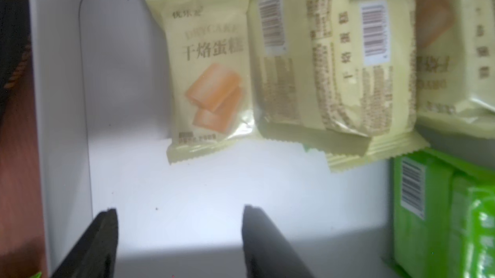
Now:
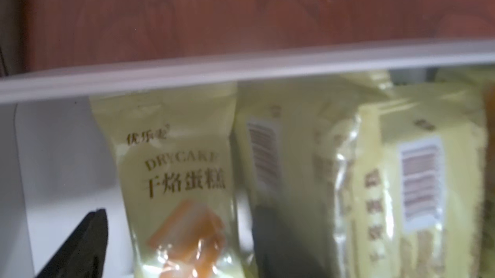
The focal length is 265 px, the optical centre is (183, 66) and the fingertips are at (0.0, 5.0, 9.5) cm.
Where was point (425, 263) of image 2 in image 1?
[379, 92]
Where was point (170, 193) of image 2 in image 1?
[202, 58]
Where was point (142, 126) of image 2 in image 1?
[183, 7]
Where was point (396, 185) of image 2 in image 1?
[358, 29]
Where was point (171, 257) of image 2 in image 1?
[202, 107]
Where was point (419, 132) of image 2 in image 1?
out of view
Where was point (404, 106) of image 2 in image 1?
out of view
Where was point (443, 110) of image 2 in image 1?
out of view
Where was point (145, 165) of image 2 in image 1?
[185, 35]
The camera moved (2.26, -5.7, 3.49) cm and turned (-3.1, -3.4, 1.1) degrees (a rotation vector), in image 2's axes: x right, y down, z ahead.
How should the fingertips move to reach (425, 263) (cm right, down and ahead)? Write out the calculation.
Match in image 1: (379, 92)
Lens distortion: small
Without the rotation = (379, 92) rotated by (3.1, 3.4, -1.1) degrees = (404, 74)
Shift in y = 74 - 263 = -189 px
Pixels from centre = 74 - 66 = 8 px
Depth = (focal length * move down - pixels from centre * move ahead) / shift = (265 * (-5.7) - 8 * 3.49) / (-189) = (-1510.5 - 27.92) / (-189) = -1538.42 / (-189) = 8.1 cm
Right of the camera ~ 7.5 cm
Down from the camera ~ 5.7 cm
Offset = (right, down, depth) - fingertips = (7.5, 5.7, 8.1) - (0.0, 5.0, 9.5) = (7.5, 0.7, -1.4) cm
Between the fingers? no
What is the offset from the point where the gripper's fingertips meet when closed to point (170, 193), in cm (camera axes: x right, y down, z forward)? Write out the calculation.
Match in image 1: (202, 58)
Lens distortion: small
Without the rotation = (202, 58) rotated by (3.1, 3.4, -1.1) degrees = (218, 43)
Shift in y = 43 - 193 = -150 px
Pixels from centre = 43 - 66 = -23 px
Depth = (focal length * move down - pixels from centre * move ahead) / shift = (265 * (-5.7) - (-23) * 3.49) / (-150) = (-1510.5 - (-80.27)) / (-150) = -1430.23 / (-150) = 9.5 cm
Right of the camera ~ -0.4 cm
Down from the camera ~ 4.3 cm
Offset = (right, down, depth) - fingertips = (-0.4, 4.3, 9.5) - (0.0, 5.0, 9.5) = (-0.4, -0.7, 0.0) cm
Between the fingers? yes
